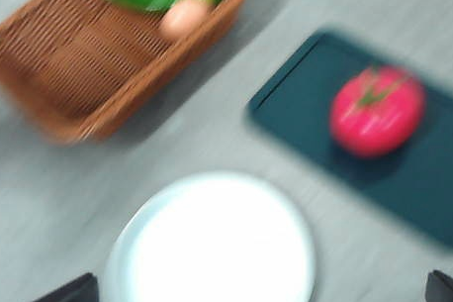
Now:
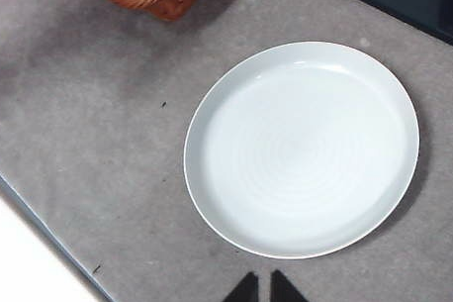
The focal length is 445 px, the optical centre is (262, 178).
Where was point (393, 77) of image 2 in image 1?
[292, 214]
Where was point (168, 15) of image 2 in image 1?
[98, 135]
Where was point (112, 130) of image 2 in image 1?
[38, 243]
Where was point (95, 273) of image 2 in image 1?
out of view
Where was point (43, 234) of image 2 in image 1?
out of view
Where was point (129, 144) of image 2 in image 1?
[54, 258]
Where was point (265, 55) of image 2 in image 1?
[186, 184]
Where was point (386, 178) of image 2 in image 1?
out of view
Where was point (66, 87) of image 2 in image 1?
out of view
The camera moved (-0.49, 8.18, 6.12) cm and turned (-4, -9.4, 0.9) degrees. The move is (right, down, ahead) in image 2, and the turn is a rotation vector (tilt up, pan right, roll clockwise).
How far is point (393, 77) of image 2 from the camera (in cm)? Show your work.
Same point in image 1: (292, 214)
Lens distortion: small
Without the rotation = (292, 214) rotated by (4, 9.4, -0.9) degrees = (367, 182)
Disparity in y = 182 - 77 = 105 px
Pixels from centre = 182 - 178 = 4 px
Depth = (focal length * move down - pixels from centre * move ahead) / disparity = (445 * 8.18 - 4 * 6.12) / 105 = (3640.1 - 24.48) / 105 = 3615.62 / 105 = 34.4 cm
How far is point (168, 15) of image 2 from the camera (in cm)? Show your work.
Same point in image 1: (98, 135)
Lens distortion: small
Without the rotation = (98, 135) rotated by (4, 9.4, -0.9) degrees = (175, 108)
Disparity in y = 108 - 15 = 93 px
Pixels from centre = 108 - 178 = -70 px
Depth = (focal length * move down - pixels from centre * move ahead) / disparity = (445 * 8.18 - (-70) * 6.12) / 93 = (3640.1 - (-428.4)) / 93 = 4068.5 / 93 = 43.7 cm
